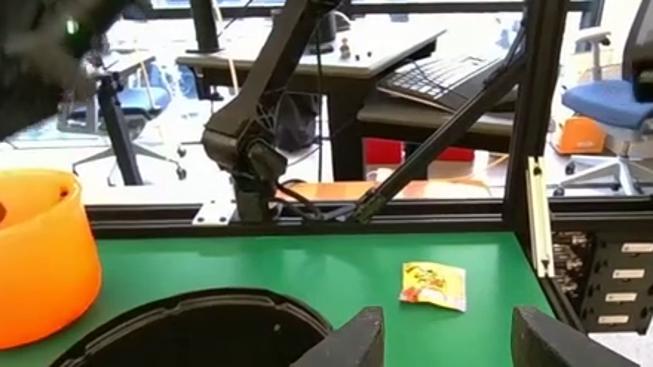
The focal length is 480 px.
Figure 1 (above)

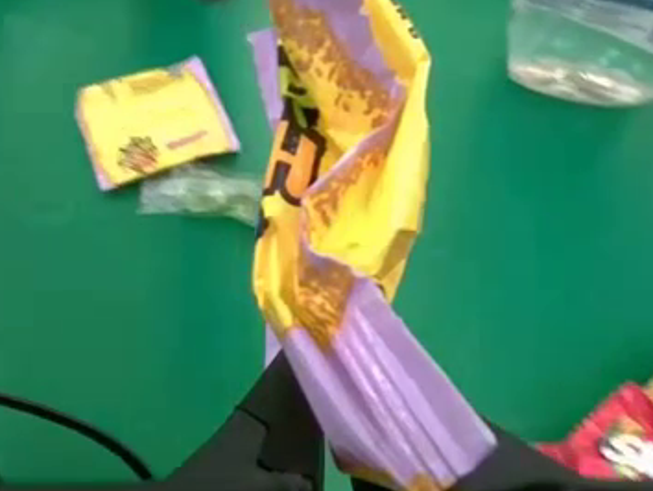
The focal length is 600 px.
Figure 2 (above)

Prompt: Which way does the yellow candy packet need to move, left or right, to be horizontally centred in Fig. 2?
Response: right

